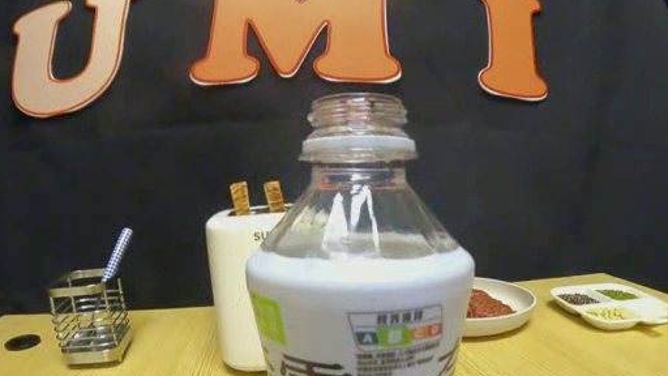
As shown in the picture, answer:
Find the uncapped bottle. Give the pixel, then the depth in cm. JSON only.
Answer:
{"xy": [362, 371], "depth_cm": 8.5}

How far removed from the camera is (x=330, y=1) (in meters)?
0.680

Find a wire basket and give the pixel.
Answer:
(90, 319)

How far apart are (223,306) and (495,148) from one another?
0.563m

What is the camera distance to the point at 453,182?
0.698 metres

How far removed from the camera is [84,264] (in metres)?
0.626

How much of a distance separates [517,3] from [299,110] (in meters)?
0.527

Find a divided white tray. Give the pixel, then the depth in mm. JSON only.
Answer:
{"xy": [612, 306], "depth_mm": 450}

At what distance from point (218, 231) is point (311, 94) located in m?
0.375

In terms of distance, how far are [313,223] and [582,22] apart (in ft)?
3.244

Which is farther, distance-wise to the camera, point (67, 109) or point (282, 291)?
point (67, 109)

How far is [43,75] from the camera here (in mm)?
624

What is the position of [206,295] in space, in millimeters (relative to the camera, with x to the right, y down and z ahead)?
(-204, 188, 636)

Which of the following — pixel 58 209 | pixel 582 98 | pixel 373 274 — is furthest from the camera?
pixel 582 98

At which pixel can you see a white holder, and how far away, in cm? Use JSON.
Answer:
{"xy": [231, 299], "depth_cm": 34.7}

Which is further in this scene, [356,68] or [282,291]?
[356,68]

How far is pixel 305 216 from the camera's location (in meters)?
0.103

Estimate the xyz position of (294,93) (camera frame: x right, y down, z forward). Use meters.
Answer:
(-0.062, -0.173, 0.660)

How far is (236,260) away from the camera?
13.67 inches

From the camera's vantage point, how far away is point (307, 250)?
0.307 ft

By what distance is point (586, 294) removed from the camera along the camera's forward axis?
51.5cm
